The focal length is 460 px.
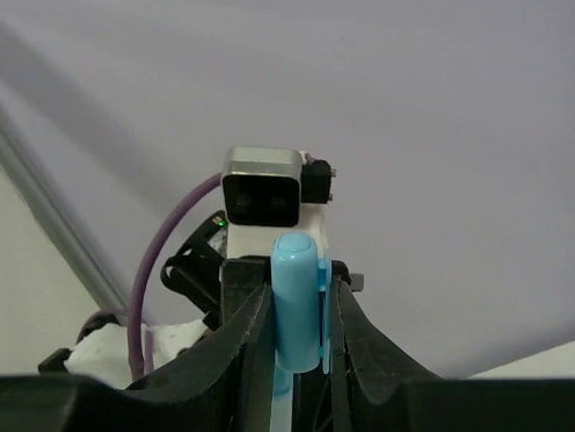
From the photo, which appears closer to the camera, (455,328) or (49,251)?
(455,328)

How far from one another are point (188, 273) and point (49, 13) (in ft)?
1.715

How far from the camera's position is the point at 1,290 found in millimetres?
842

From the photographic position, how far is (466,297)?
670mm

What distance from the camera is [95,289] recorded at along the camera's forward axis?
2.518 ft

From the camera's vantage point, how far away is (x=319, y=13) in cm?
58.2

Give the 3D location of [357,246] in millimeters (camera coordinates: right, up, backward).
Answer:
(105, -46, -677)

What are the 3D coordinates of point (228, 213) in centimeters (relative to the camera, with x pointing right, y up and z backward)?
(-3.4, 0.2, -26.9)

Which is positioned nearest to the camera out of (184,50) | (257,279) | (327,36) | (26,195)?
(257,279)

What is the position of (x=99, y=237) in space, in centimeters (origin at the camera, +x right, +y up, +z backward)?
(-30.2, -3.5, -75.8)

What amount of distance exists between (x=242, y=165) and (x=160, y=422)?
0.724 feet

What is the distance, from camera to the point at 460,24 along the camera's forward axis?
0.555m

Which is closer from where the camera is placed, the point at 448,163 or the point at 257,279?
the point at 257,279

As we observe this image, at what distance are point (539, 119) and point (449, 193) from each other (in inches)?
5.80

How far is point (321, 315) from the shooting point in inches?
4.38

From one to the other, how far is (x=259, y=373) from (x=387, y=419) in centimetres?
5.1

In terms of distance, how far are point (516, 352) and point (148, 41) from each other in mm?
706

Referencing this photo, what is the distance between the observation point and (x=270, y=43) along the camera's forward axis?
60.6 cm

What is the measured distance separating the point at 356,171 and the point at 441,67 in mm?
172

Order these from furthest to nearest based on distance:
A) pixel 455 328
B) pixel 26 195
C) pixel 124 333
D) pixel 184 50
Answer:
pixel 26 195 → pixel 455 328 → pixel 184 50 → pixel 124 333

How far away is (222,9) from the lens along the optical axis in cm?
60.5

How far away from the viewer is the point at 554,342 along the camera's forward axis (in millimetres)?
665
